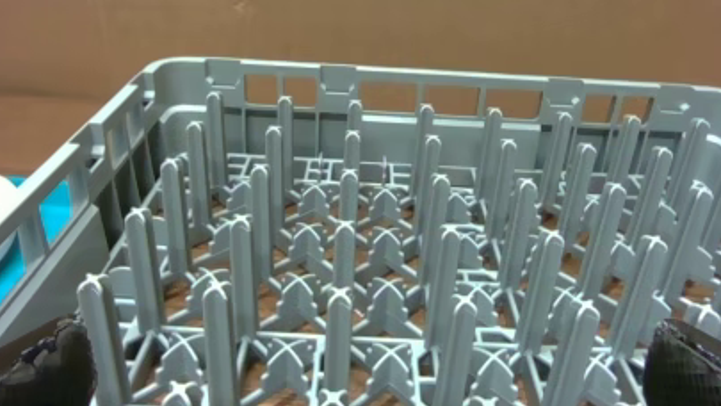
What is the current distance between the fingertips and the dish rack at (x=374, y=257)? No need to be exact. 0.29 meters
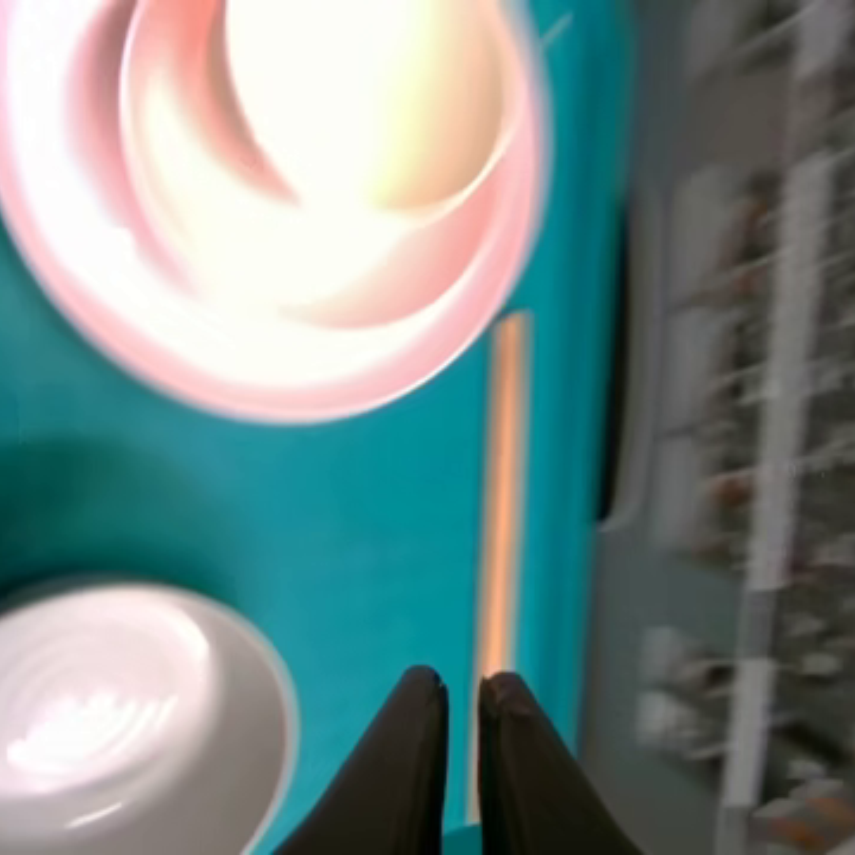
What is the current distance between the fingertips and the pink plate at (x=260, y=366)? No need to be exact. 0.19 meters
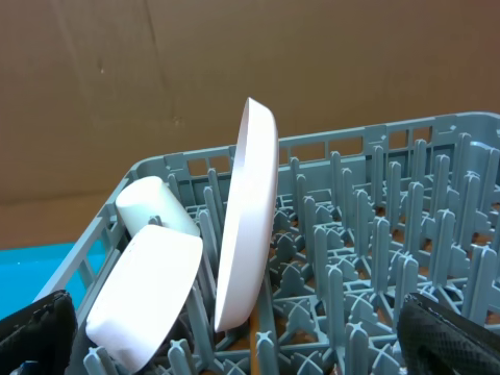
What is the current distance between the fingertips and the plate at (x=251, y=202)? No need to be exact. 0.11 meters
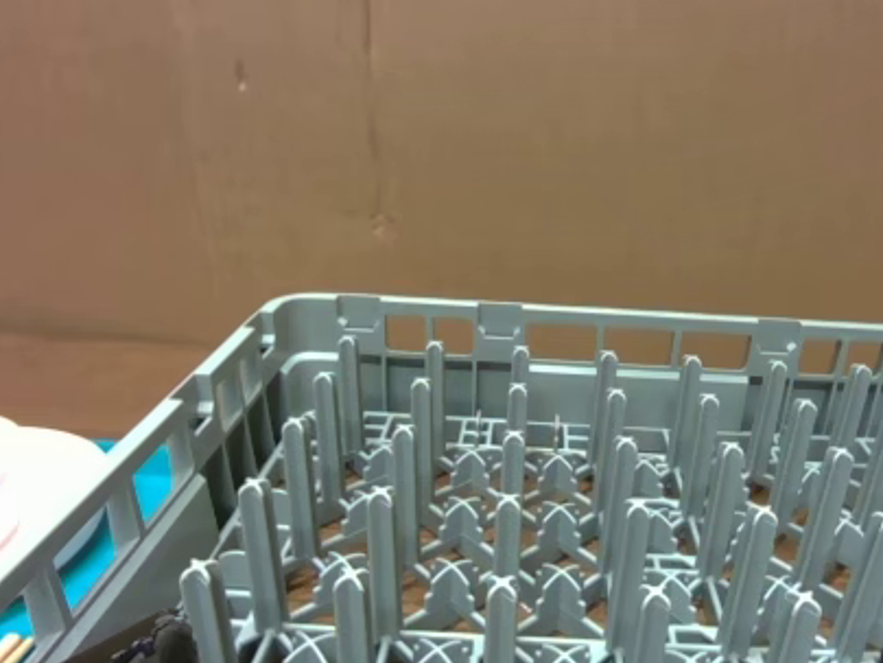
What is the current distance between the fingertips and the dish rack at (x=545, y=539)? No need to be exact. 0.29 meters
